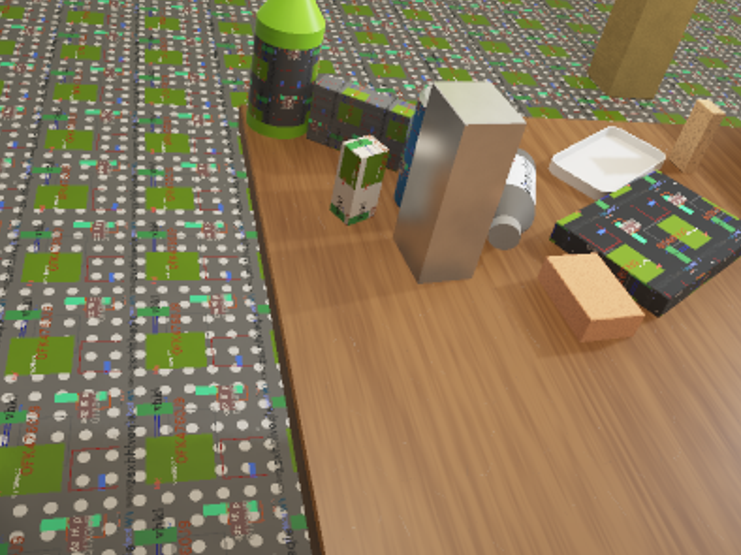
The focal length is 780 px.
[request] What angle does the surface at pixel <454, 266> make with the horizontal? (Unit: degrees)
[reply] 90°
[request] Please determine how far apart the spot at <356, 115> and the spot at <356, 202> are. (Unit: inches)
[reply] 5 inches
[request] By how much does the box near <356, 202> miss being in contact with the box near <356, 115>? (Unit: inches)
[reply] 3 inches
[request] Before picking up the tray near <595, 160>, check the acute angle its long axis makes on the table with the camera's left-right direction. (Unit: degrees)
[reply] 46°
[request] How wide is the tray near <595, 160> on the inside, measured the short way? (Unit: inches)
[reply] 3 inches
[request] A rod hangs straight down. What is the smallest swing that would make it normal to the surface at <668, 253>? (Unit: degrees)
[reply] 0°
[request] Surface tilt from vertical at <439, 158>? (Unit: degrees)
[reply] 0°
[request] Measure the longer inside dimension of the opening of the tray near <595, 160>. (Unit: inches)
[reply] 6 inches
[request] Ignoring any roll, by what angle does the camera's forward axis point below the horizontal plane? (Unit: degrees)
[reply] 41°
